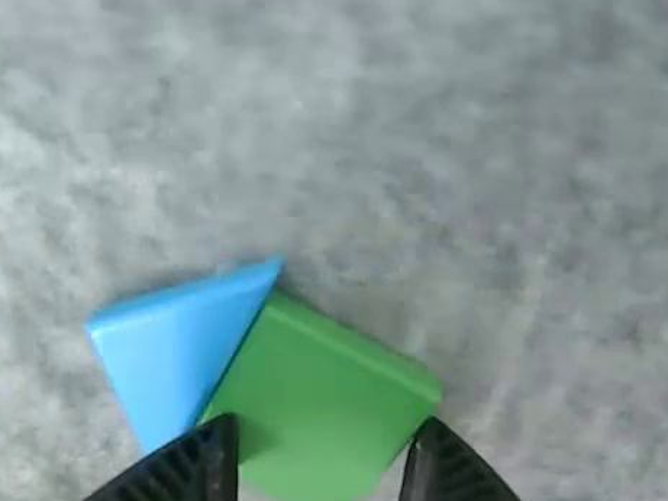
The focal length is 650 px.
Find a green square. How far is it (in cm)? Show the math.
Location: (328, 404)
Endpoints: (229, 368), (394, 456)
Size in the image = √((394 − 229)² + (456 − 368)²) = 187 px
True size ≈ 3.3 cm
Depth = focal length × true size / size in the image = 650 × 3.3 / 187 = 11.5 cm
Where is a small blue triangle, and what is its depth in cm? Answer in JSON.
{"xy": [167, 343], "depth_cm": 11.3}
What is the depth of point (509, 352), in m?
0.121
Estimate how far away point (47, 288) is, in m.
0.117
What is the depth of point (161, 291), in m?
0.116
